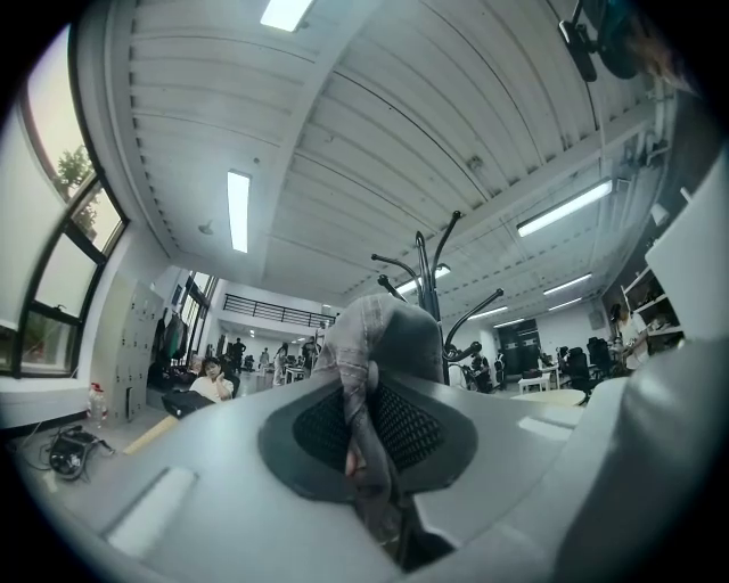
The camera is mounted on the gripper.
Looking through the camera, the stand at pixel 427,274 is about 46.0 cm away.
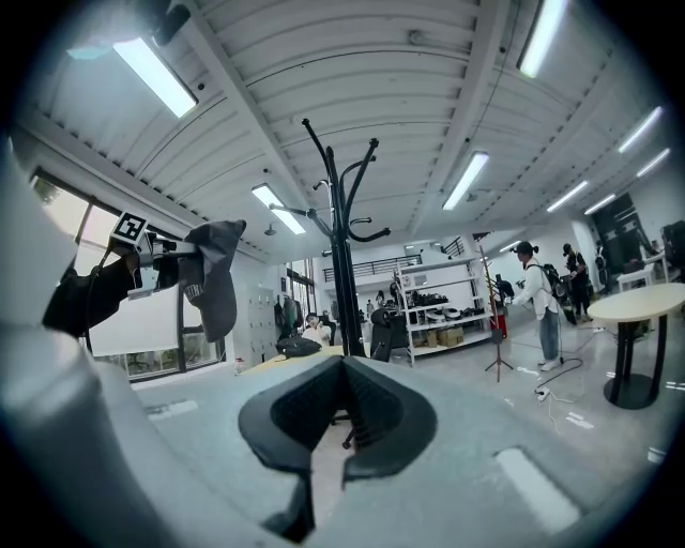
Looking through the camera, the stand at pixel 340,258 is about 38.5 cm away.
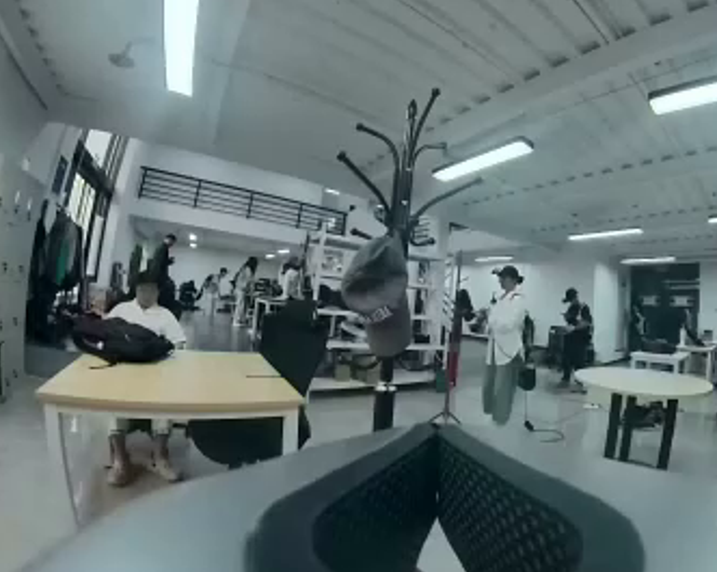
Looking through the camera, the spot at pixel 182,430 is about 242.2 cm away.
